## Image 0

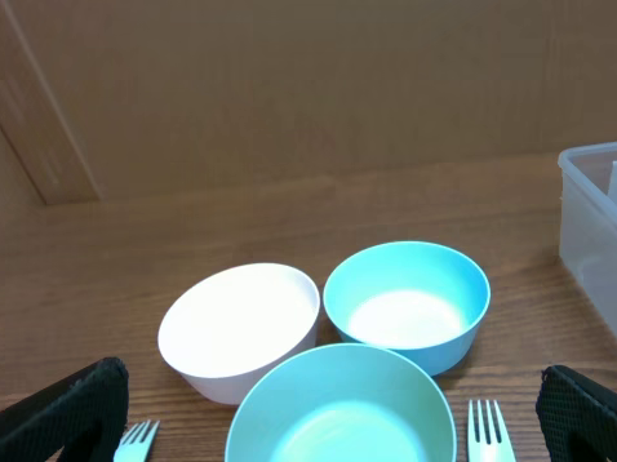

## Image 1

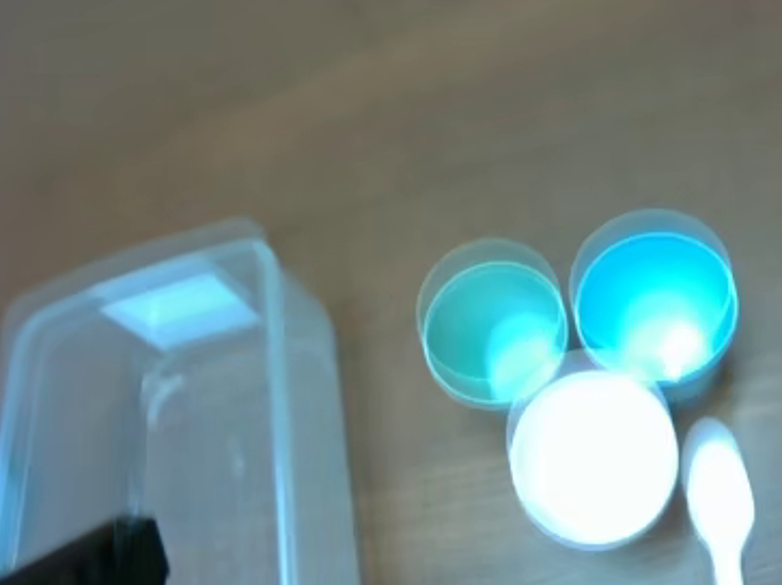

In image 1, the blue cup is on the right.
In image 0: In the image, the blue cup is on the right.
